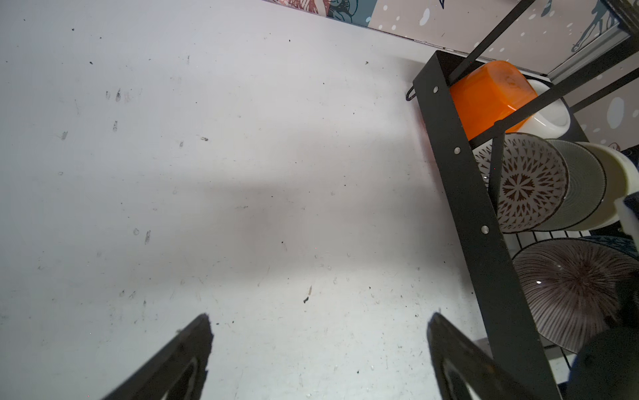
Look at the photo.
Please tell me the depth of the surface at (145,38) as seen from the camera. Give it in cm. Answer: 27.9 centimetres
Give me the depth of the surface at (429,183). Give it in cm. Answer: 32.6 centimetres
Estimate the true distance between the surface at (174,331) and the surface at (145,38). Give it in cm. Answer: 31.7 centimetres
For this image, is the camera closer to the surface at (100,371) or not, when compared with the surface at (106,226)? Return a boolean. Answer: true
